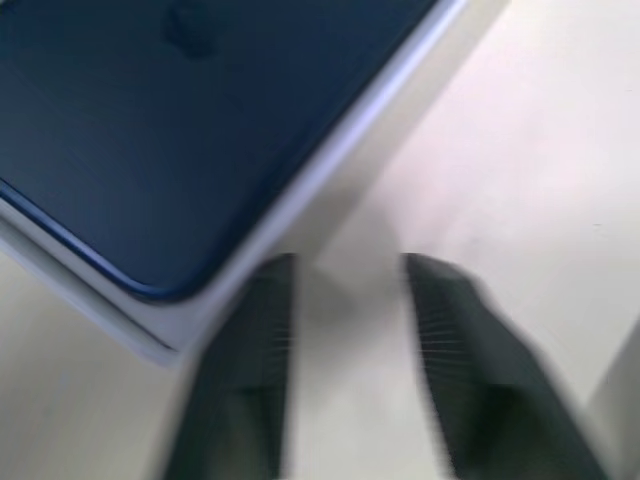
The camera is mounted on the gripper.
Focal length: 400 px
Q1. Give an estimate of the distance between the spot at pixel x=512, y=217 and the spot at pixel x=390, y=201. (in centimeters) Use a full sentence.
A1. As the crow flies, the spot at pixel x=512, y=217 to the spot at pixel x=390, y=201 is 3.4 centimeters.

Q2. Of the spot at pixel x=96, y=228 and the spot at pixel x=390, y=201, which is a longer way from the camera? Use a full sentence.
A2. Between the spot at pixel x=96, y=228 and the spot at pixel x=390, y=201, the more distant from the lens is the spot at pixel x=390, y=201.

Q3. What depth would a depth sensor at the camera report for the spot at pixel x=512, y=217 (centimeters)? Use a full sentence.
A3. The picture puts the spot at pixel x=512, y=217 at a depth of 10.7 centimeters.

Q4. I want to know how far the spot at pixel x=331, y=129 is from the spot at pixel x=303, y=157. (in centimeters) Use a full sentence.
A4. As the crow flies, the spot at pixel x=331, y=129 to the spot at pixel x=303, y=157 is 0.9 centimeters.

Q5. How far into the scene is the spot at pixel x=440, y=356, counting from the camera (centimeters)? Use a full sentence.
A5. Judging by eye, the spot at pixel x=440, y=356 is 7.5 centimeters from the camera.

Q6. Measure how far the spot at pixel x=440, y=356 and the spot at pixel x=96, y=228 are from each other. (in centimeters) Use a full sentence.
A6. The Euclidean distance from the spot at pixel x=440, y=356 to the spot at pixel x=96, y=228 measures 7.4 centimeters.

